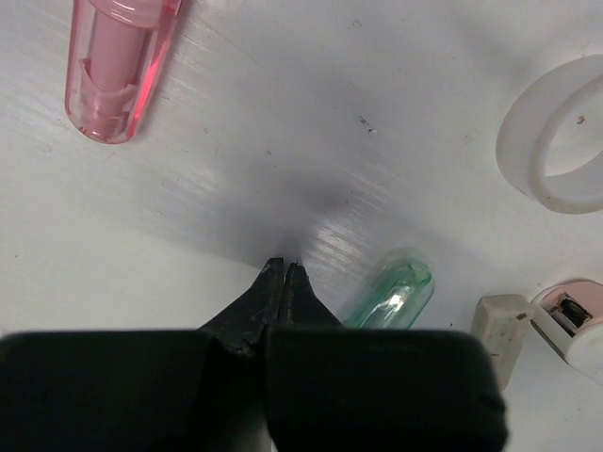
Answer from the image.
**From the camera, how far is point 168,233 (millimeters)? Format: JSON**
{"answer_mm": 139}

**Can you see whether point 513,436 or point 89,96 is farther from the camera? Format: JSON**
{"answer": "point 89,96"}

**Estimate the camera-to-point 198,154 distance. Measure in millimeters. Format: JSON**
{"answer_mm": 126}

